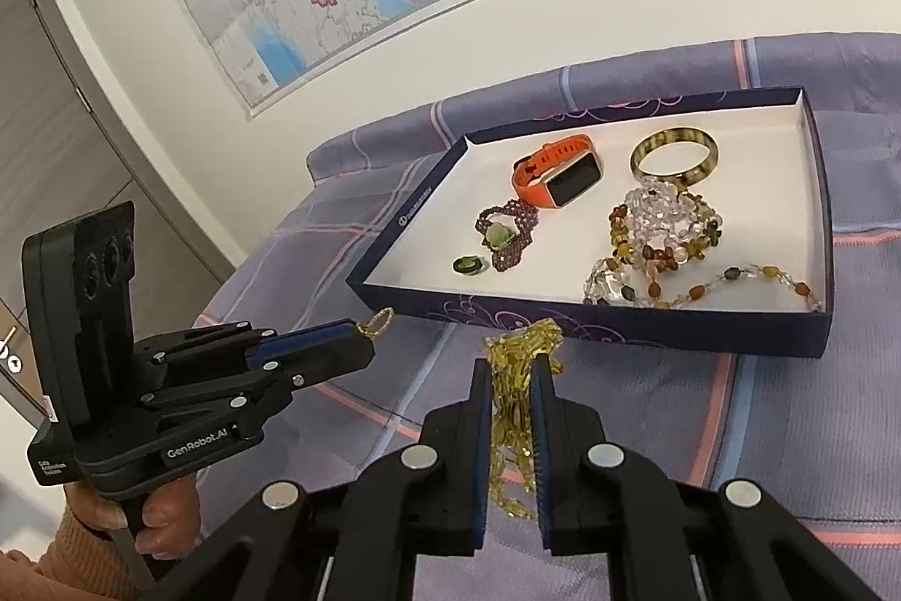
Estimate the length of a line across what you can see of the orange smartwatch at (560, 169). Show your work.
True size ≈ 6.2 cm
Edges: (518, 197), (594, 149)
Size in the image = √((594 - 518)² + (197 - 149)²) = 90 px
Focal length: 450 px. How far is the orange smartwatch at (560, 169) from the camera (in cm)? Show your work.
Distance = focal length × true size / size in the image = 450 × 6.2 / 90 = 31.0 cm
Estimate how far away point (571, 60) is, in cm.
39.2
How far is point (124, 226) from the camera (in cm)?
15.6
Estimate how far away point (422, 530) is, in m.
0.063
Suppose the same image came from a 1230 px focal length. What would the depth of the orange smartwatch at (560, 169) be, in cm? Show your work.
Distance = focal length × true size / size in the image = 1230 × 6.2 / 90 = 84.7 cm
